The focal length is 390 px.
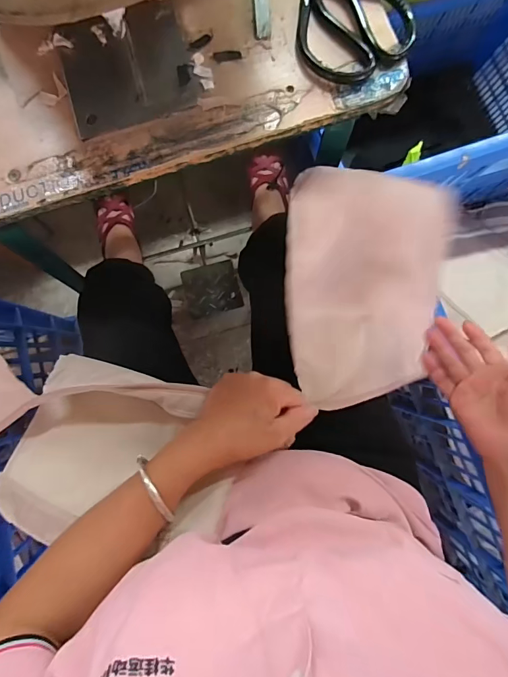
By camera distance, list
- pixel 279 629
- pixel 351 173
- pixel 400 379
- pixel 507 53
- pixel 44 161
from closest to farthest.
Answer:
pixel 279 629
pixel 44 161
pixel 351 173
pixel 400 379
pixel 507 53

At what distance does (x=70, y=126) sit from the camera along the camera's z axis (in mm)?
328

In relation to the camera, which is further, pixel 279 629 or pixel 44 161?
pixel 44 161

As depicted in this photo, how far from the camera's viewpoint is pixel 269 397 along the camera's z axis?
0.38m

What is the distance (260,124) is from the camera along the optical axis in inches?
13.43

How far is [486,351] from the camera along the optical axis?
50.0cm

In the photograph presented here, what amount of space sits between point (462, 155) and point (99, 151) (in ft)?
1.81

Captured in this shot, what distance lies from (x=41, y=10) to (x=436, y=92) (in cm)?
110.4

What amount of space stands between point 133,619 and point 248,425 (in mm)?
163

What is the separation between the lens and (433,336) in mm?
496

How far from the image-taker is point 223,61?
13.35 inches

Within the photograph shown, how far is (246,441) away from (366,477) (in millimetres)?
159

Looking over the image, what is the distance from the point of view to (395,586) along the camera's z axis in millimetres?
262

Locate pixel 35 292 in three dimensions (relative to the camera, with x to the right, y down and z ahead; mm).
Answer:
(-629, -134, 1045)

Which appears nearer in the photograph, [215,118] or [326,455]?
[215,118]

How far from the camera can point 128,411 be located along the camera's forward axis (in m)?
0.46

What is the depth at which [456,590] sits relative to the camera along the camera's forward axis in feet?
0.87

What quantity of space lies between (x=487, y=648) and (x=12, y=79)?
1.774ft

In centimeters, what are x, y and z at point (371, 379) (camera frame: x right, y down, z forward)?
(13.9, 4.5, 50.4)

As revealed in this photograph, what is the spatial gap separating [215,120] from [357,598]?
0.37m

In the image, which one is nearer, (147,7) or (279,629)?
(279,629)

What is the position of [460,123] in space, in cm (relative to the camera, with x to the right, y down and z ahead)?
(55.9, -59.4, 106.8)

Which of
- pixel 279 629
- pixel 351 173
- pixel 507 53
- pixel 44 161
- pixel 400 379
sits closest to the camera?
pixel 279 629
